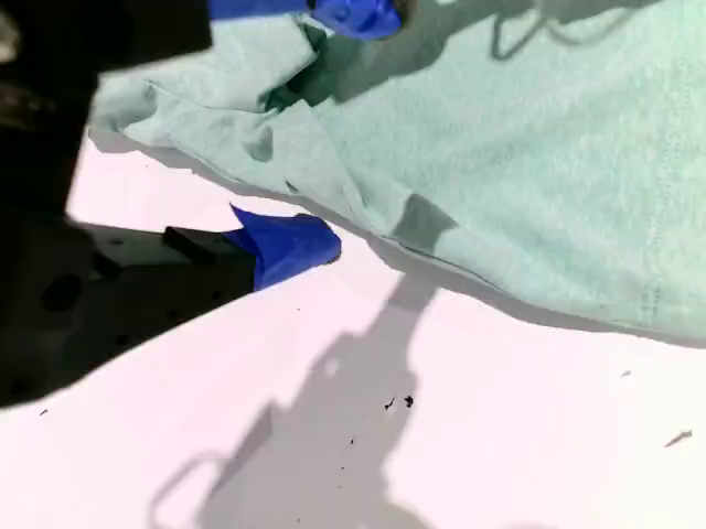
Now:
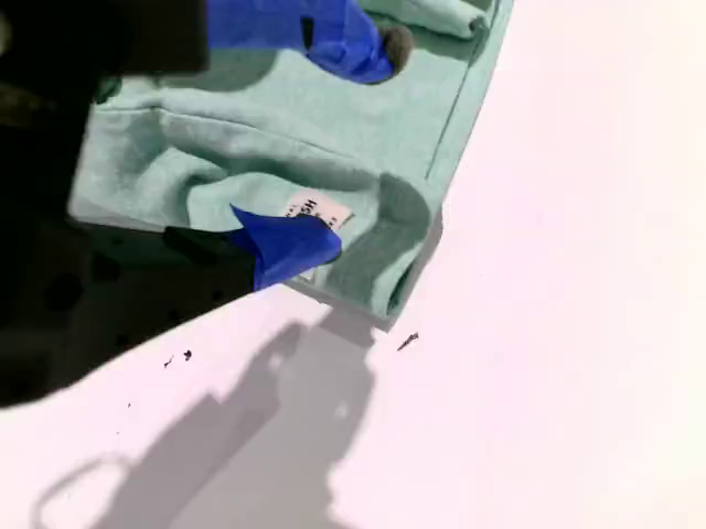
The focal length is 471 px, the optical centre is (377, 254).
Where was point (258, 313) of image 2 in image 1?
[475, 370]
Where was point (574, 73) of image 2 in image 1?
out of view
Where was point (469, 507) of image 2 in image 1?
out of view
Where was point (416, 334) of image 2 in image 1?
[688, 435]
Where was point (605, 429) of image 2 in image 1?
out of view
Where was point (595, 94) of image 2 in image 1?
out of view
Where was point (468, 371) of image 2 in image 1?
out of view
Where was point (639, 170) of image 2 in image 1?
out of view
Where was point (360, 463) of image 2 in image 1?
out of view
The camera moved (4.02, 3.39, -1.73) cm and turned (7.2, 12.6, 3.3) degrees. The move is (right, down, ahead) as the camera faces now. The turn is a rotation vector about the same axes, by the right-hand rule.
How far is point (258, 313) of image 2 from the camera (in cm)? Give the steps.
In image 1: (475, 370)
Lens distortion: too large to triangulate
Depth by eye ≈ 15.7 cm
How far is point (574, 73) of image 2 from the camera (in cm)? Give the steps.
In image 1: out of view, so can't triangulate
Depth by eye ≈ 16.6 cm
